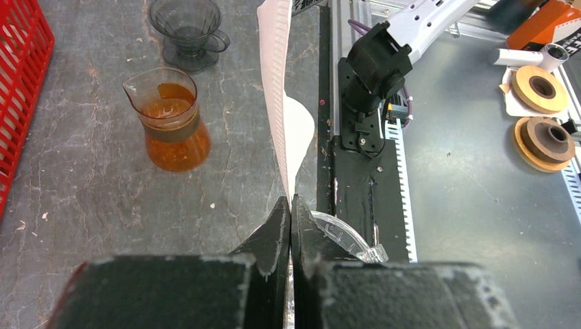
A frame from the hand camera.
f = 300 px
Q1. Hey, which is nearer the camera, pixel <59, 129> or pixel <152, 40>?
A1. pixel <59, 129>

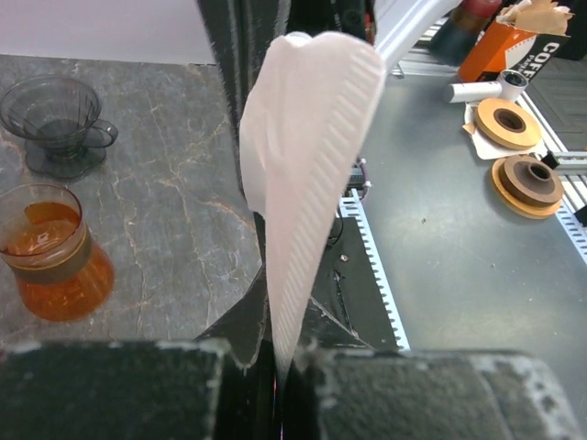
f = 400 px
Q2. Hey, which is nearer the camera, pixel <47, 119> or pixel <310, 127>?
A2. pixel <310, 127>

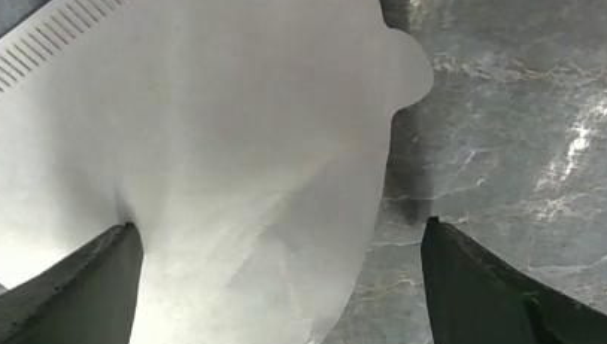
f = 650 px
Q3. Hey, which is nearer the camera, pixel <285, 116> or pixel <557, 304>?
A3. pixel <557, 304>

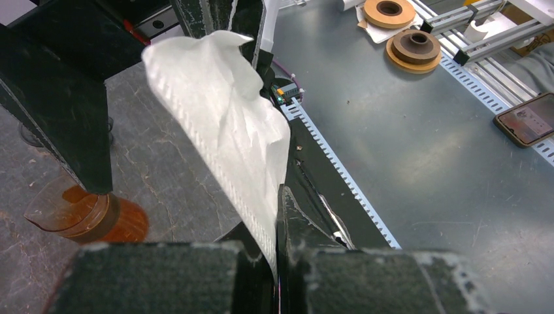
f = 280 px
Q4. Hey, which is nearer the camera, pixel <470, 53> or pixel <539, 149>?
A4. pixel <539, 149>

